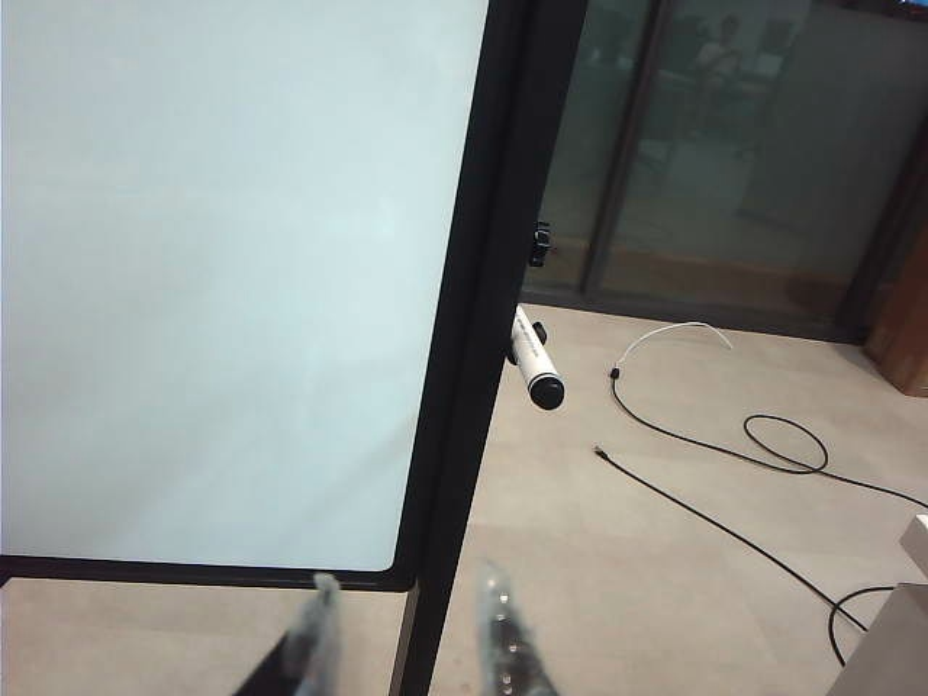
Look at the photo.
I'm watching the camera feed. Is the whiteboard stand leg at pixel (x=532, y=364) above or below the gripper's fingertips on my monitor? above
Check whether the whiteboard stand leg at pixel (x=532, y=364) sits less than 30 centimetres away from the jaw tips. yes
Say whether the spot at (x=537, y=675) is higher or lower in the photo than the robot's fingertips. lower
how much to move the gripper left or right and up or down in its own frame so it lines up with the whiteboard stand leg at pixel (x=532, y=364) right: 3.2 centimetres / down: 7.7 centimetres
